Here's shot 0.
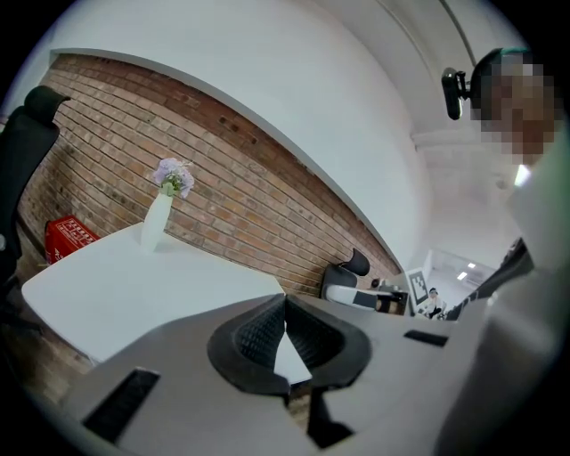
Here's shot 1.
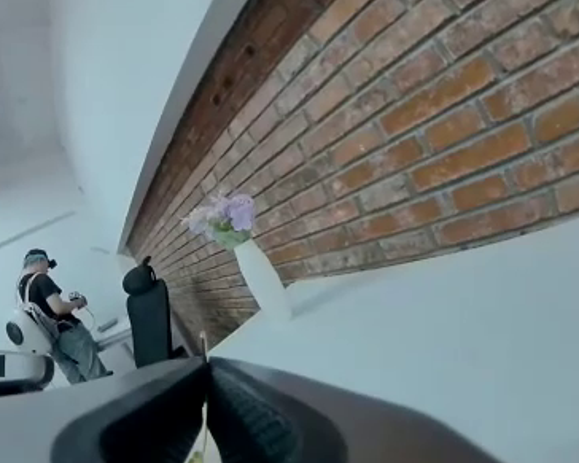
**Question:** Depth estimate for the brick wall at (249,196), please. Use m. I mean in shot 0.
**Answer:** 0.690

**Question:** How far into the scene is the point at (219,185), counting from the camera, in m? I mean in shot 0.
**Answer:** 0.615

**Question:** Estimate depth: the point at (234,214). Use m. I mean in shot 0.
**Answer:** 0.677

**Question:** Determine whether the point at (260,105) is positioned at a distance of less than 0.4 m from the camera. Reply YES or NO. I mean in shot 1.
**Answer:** NO

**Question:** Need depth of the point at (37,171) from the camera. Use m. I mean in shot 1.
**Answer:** 1.786

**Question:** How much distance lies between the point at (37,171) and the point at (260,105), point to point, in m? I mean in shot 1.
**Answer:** 3.115

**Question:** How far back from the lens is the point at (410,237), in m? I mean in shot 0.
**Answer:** 1.536

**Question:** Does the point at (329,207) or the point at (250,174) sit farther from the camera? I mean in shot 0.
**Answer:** point at (329,207)

